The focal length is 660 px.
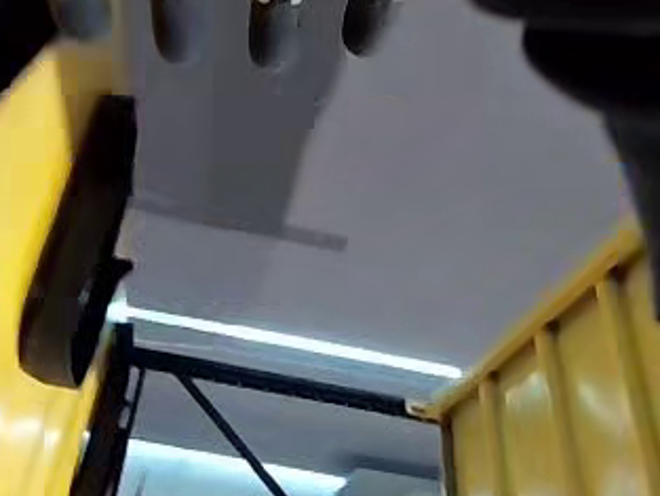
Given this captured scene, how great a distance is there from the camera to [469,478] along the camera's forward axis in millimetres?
1170

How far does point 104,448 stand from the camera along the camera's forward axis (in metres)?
0.872

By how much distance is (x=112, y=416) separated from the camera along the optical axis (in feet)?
2.926

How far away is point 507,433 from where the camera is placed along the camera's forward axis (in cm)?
105.2

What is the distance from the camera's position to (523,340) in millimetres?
1035

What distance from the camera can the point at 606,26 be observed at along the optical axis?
2.60 inches

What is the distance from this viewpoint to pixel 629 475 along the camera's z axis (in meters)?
0.742
